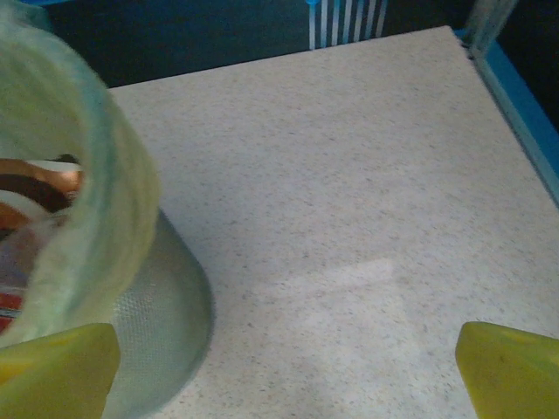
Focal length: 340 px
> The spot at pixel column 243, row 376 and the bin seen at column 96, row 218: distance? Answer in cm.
28.7 cm
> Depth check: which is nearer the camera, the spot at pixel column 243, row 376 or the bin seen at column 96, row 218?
the bin seen at column 96, row 218
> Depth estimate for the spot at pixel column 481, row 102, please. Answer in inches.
19.3 in
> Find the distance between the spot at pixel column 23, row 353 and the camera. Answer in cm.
7.1 cm
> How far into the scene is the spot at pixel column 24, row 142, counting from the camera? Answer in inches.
10.5 in
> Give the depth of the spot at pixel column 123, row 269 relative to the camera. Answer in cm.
14.3 cm
